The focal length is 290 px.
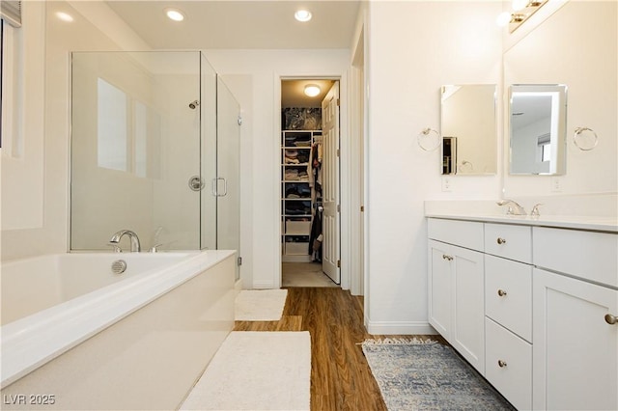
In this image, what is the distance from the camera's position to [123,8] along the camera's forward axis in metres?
2.46

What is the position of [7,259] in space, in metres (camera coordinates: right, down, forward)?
(-1.59, 0.28, 1.53)

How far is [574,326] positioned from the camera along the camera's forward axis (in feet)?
2.83

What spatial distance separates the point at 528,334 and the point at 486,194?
1.26 meters

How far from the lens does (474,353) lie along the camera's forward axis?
137 cm

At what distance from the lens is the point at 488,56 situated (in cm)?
207

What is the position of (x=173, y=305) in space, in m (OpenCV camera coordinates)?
(-0.56, 0.41, 1.19)

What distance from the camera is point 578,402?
843 mm

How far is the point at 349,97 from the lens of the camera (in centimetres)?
302

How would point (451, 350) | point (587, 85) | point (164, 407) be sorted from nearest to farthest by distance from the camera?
point (164, 407) < point (587, 85) < point (451, 350)

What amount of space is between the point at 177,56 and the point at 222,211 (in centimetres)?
136

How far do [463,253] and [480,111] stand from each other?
45.5 inches

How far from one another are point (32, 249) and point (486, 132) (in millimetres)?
3023

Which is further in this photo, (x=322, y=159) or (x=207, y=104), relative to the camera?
(x=322, y=159)

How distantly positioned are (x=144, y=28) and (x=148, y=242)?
6.63 feet

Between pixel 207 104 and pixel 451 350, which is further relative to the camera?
pixel 207 104

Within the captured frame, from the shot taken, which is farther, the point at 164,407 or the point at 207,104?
the point at 207,104

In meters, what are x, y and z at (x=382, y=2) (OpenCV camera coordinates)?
(0.52, -1.42, 2.03)

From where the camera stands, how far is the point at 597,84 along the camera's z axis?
138 cm

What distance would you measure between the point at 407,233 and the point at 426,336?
70 centimetres

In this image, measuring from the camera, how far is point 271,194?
10.2 feet

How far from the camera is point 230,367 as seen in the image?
5.10ft

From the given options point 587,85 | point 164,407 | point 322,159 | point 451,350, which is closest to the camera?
point 164,407
